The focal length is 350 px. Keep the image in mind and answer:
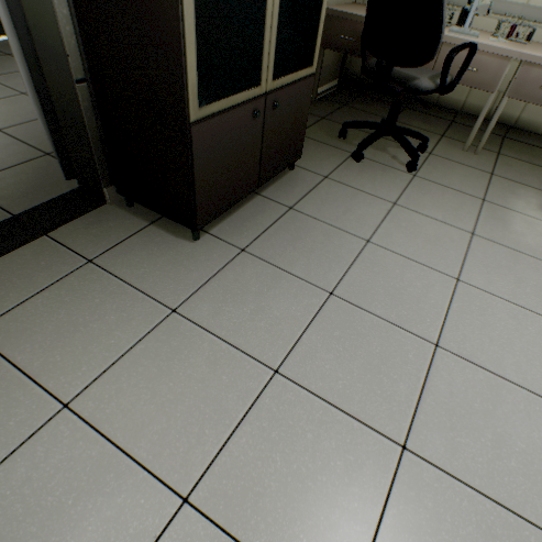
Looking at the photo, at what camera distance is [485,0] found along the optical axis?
2.98 metres

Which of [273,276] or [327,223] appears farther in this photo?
[327,223]

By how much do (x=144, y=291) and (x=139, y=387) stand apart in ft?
1.50

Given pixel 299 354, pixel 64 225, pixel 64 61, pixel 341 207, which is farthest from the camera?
pixel 341 207

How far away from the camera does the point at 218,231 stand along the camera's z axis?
1891 mm

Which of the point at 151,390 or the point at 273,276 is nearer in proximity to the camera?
the point at 151,390

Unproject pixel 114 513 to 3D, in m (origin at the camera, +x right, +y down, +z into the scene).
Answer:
(-0.42, 0.66, 0.94)

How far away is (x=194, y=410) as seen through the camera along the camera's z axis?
117 centimetres

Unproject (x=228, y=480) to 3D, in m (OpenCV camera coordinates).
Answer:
(-0.13, 0.62, 1.02)

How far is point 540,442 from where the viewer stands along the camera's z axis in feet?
3.94

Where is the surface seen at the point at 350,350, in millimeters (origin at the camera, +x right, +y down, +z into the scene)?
(323, 323, 1411)

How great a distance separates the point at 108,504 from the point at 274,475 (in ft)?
1.53

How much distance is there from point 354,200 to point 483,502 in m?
1.69

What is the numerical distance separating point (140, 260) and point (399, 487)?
139 centimetres

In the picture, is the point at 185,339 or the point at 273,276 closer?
the point at 185,339

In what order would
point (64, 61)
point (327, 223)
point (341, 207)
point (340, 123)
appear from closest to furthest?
point (64, 61) → point (327, 223) → point (341, 207) → point (340, 123)

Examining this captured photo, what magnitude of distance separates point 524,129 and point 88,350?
4.03m

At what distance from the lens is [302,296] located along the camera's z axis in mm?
1605

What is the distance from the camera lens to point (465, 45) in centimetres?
215

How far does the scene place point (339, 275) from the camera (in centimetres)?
173

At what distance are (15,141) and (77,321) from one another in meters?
1.70

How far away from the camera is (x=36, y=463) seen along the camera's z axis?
101cm

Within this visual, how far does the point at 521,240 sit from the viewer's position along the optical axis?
2134 millimetres
